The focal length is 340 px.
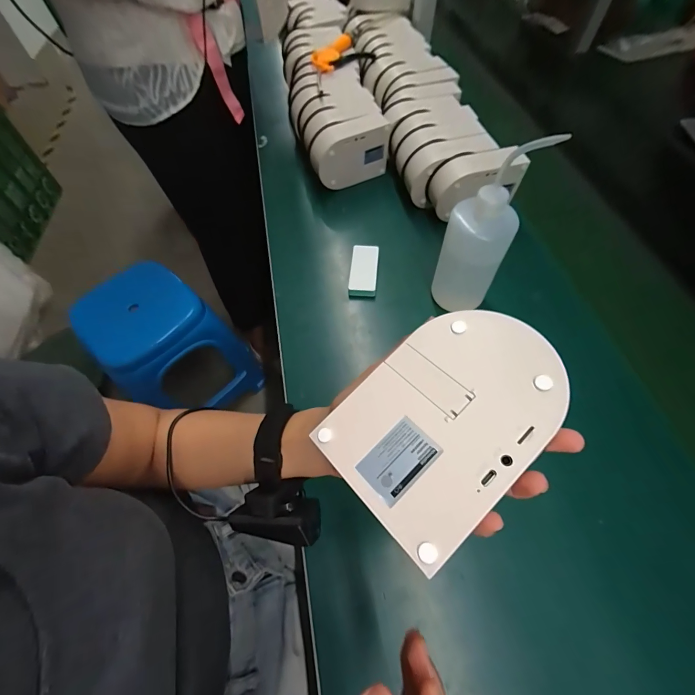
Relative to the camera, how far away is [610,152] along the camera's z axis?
1136mm

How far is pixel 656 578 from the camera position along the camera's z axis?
0.375 metres

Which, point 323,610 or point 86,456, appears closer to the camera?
point 86,456

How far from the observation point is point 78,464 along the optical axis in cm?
21.6

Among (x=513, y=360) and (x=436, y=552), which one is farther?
(x=513, y=360)

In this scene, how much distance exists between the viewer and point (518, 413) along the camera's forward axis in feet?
0.585

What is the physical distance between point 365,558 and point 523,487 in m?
0.237

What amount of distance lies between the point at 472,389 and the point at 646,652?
0.386m

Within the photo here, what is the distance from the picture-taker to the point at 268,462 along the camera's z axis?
27.3cm

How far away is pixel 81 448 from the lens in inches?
8.35

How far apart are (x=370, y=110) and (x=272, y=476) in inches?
24.17

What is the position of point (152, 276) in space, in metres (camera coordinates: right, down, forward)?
(-0.516, -0.188, 0.890)

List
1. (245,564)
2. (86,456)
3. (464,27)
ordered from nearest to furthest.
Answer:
(86,456)
(245,564)
(464,27)

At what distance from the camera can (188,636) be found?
32.4 cm

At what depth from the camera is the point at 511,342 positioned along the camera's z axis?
0.198m

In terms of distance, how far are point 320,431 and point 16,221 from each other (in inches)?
78.67

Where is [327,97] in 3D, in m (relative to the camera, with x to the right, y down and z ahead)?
(-0.036, -0.449, 0.604)

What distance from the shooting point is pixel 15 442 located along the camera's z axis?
169mm

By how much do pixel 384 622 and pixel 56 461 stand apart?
299 mm

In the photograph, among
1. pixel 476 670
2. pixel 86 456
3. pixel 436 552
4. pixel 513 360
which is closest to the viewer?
pixel 436 552

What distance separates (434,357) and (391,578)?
261 mm

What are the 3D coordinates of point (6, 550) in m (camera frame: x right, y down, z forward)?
(-0.151, 0.090, 0.149)

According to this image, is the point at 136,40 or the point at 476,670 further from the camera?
the point at 136,40
